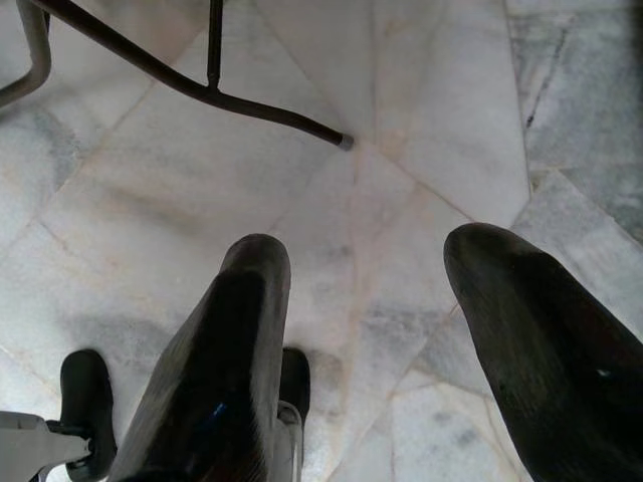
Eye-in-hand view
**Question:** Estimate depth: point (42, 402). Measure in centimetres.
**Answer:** About 62.0cm.

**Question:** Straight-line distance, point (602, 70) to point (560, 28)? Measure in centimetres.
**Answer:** 10.5cm or so.

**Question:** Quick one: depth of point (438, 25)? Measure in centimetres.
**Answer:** 71.6cm from the camera.

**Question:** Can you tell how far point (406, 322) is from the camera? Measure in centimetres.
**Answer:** It's roughly 64.4cm from the lens.

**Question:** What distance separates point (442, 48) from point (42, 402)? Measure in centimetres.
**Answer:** Around 86.9cm, point to point.

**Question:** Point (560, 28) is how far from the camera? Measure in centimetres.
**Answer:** About 71.7cm from the camera.

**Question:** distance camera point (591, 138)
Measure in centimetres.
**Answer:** Roughly 69.2cm.

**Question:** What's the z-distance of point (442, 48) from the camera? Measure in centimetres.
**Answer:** The camera is 70.9cm from point (442, 48).

